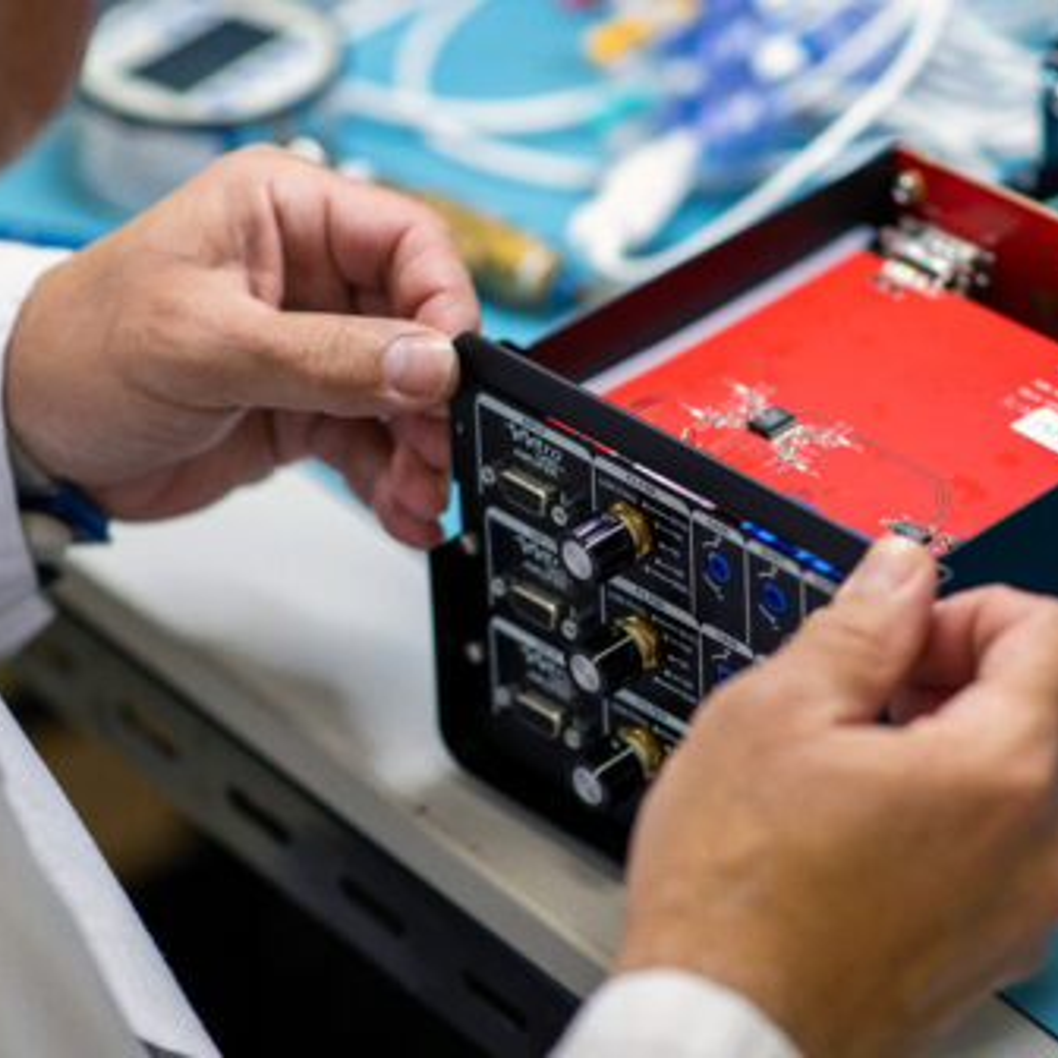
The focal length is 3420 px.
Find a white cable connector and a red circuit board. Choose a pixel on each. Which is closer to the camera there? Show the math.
White cable connector: pixel (634, 199), depth: about 117.9 cm
Red circuit board: pixel (895, 401), depth: about 91.7 cm
Compare the depths: 91.7 < 117.9
Closer to the camera: red circuit board
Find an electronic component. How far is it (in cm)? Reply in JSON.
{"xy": [930, 259], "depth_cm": 96.3}
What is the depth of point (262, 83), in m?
1.23
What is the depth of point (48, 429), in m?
1.02
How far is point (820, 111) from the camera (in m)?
1.23
